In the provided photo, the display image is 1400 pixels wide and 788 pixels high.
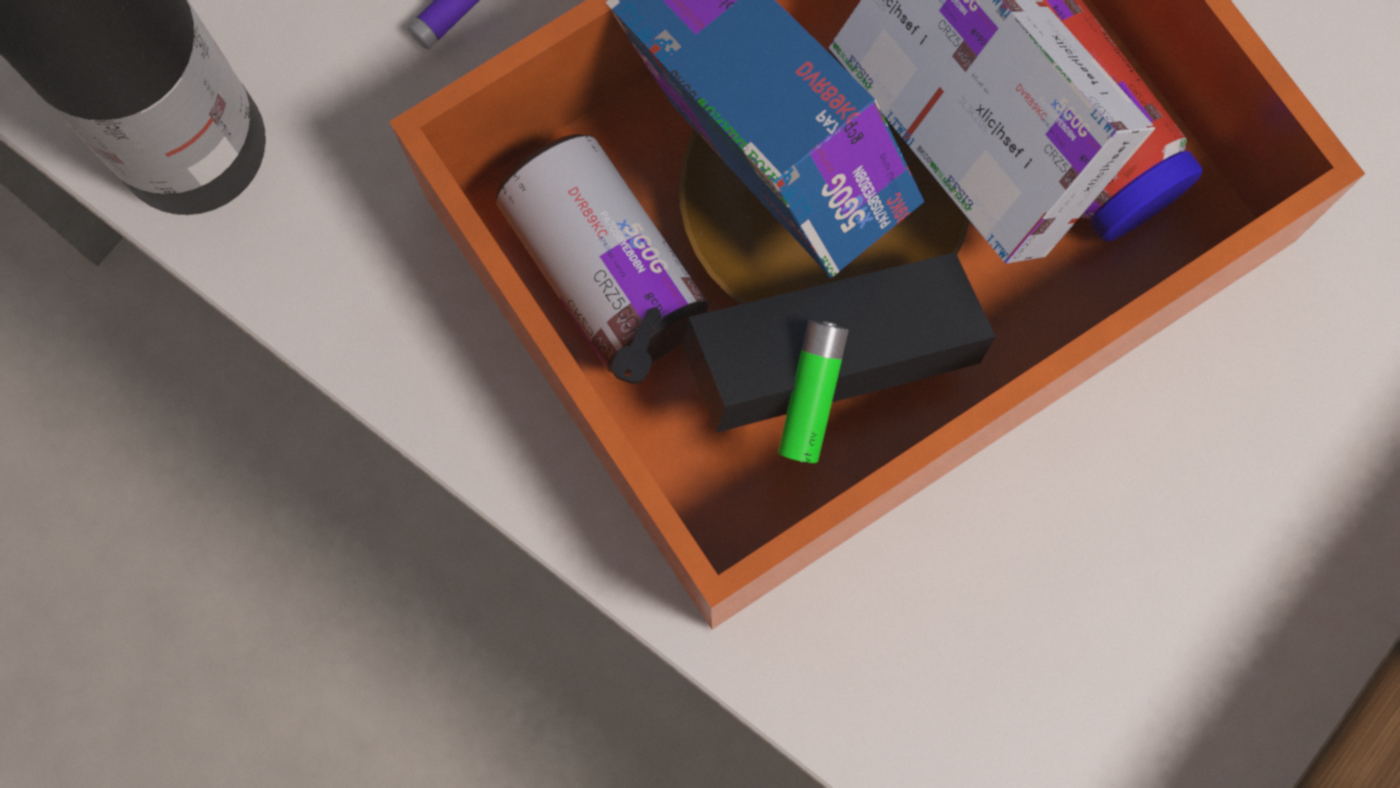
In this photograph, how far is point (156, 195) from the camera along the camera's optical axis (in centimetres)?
105.8

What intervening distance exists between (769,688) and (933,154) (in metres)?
0.302

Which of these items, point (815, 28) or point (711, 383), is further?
point (815, 28)

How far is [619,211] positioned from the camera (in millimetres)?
1024

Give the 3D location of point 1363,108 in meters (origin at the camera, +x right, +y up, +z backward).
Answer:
(0.385, 0.166, -1.100)

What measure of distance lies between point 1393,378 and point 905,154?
302 millimetres

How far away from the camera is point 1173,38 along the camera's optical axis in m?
1.045

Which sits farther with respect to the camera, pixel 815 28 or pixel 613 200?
pixel 815 28

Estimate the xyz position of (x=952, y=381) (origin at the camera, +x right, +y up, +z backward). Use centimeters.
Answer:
(14.2, 0.7, -106.5)

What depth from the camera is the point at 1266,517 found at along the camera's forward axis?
1050 mm

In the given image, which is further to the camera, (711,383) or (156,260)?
(156,260)

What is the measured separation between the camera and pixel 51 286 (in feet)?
5.950

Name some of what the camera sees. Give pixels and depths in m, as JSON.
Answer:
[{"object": "box", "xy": [778, 118], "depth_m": 0.920}, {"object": "key", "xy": [636, 352], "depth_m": 0.993}]

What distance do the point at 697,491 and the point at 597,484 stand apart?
56mm

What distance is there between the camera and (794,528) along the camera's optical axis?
36.62 inches

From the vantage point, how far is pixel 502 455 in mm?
1061

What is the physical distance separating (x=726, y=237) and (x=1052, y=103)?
208mm

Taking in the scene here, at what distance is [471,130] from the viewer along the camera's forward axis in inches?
40.15
